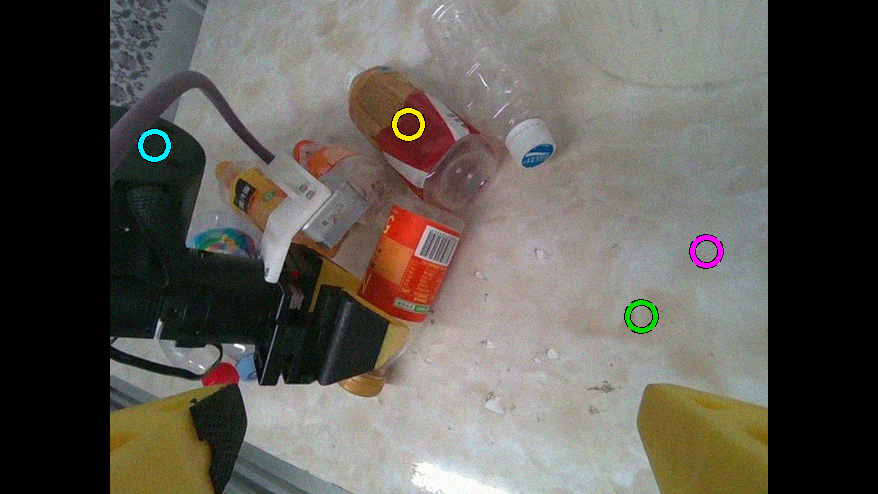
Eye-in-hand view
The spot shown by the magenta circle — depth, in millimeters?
247mm

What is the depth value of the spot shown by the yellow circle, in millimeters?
310mm

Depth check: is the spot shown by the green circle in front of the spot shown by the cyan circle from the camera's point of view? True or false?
False

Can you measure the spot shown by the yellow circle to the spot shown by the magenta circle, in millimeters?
222mm

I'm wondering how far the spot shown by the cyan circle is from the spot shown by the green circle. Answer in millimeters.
284mm

